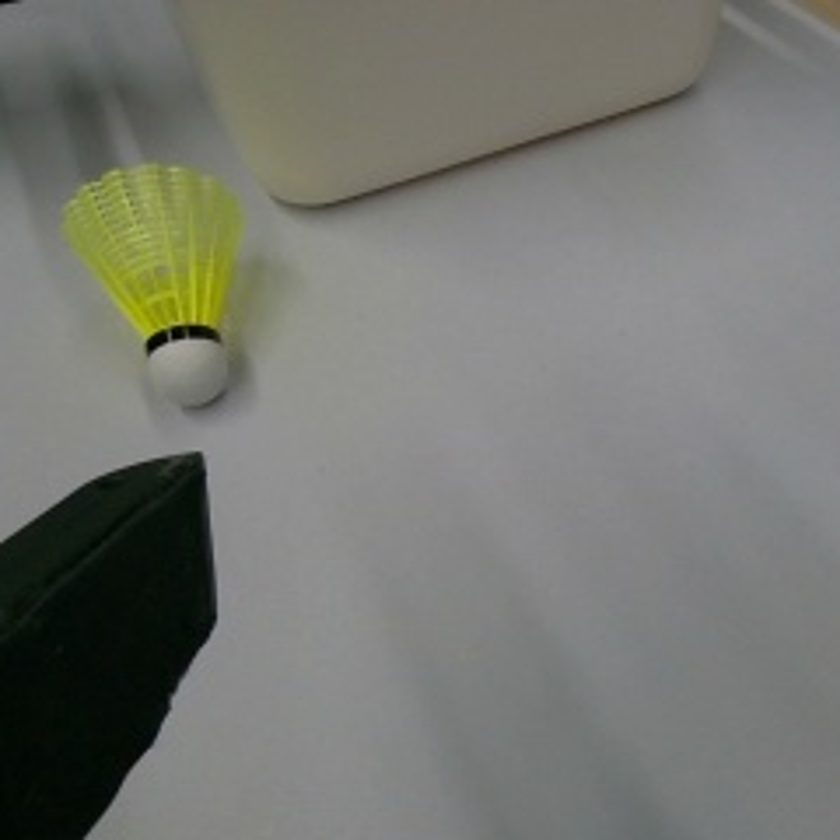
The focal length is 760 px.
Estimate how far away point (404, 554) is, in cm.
24.2
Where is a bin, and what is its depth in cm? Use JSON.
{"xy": [449, 68], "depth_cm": 31.3}
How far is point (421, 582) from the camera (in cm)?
23.6
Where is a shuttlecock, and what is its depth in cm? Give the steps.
Position in the image: (169, 264)
Endpoints: (121, 170), (229, 350)
Size in pixels = √((229 - 121)² + (350 - 170)²) = 210 px
True size ≈ 7.3 cm
Distance from the camera = focal length × true size / size in pixels = 760 × 7.3 / 210 = 26.4 cm
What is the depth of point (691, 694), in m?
0.21
